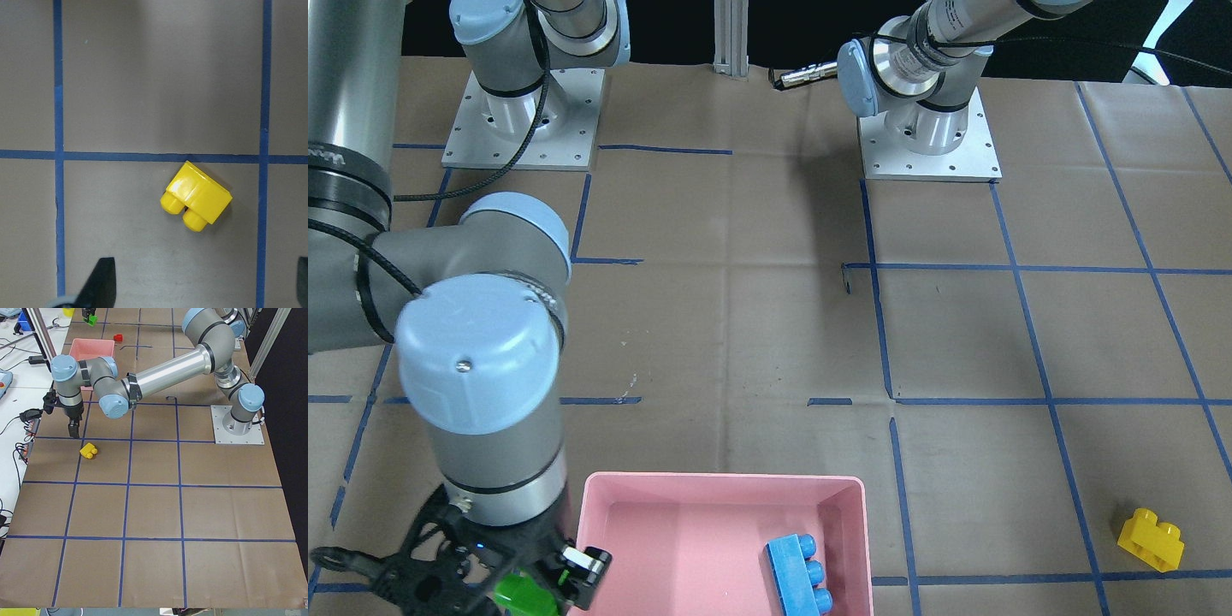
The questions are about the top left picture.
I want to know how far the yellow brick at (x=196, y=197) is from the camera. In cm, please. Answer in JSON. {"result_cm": 31.9}
